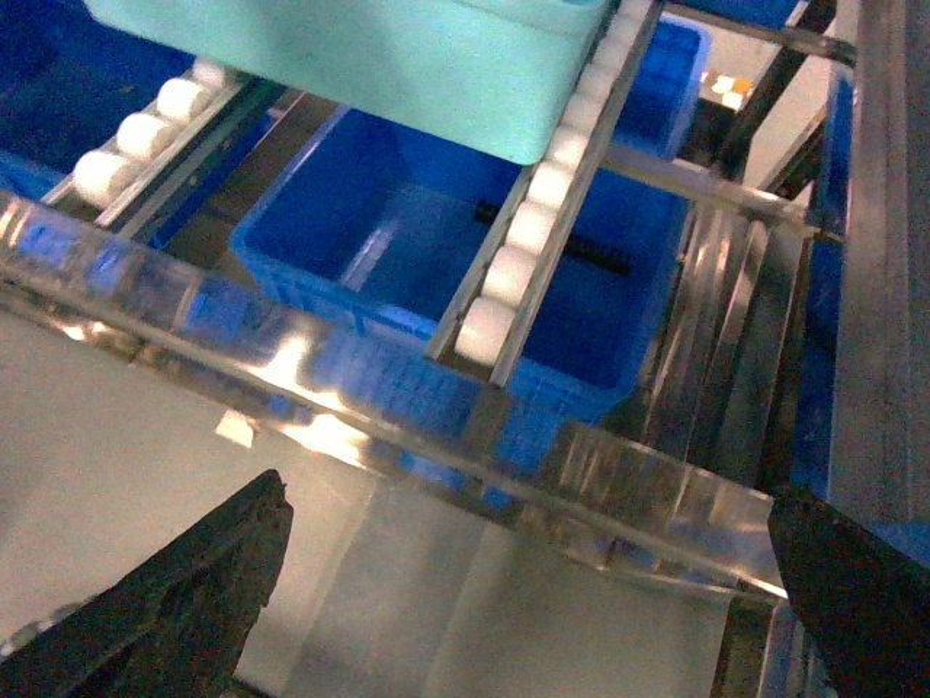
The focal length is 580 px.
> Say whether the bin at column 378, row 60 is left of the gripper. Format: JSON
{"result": true}
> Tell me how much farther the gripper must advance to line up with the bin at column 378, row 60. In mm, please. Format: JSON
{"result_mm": 276}
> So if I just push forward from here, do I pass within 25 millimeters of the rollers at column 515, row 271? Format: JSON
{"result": false}
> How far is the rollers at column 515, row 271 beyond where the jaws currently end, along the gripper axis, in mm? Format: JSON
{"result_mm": 210}
